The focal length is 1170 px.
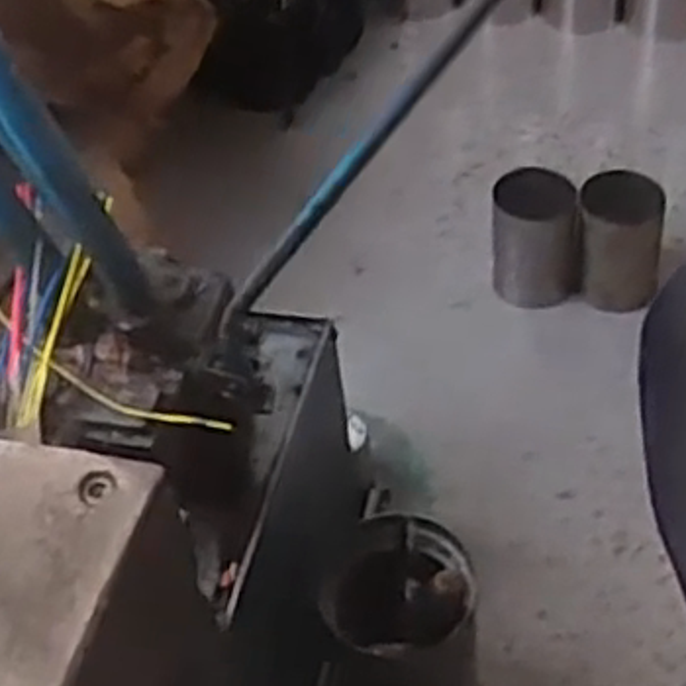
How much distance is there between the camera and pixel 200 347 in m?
0.819

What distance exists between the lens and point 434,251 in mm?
1338

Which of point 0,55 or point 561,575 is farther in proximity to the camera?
point 561,575

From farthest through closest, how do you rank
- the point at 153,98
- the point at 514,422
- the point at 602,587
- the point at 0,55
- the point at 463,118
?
the point at 463,118, the point at 153,98, the point at 514,422, the point at 602,587, the point at 0,55

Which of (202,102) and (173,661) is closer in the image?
(173,661)

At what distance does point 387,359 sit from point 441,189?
281 mm

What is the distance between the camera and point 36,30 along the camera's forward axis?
3.694 ft

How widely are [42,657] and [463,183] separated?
0.965 m

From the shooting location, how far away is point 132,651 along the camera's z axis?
92.0 cm

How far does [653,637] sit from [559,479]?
0.176 m

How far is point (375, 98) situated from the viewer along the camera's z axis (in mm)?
1621

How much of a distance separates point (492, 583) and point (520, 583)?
2.4 centimetres

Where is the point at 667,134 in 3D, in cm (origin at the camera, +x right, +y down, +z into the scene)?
(40.1, -25.8, 141.8)

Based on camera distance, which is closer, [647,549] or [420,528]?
[420,528]

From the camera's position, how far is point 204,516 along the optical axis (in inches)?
31.74

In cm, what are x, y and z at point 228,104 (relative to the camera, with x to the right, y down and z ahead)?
(-15.2, -31.5, 154.5)

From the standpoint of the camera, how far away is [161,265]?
857 mm

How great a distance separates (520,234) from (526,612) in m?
0.397

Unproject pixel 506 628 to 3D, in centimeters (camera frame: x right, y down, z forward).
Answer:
(14.1, 24.3, 102.0)

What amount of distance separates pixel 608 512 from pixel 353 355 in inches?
11.98

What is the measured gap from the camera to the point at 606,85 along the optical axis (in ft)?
5.070

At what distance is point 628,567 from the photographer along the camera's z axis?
41.39 inches

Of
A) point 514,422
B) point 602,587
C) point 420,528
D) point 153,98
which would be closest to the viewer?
point 420,528
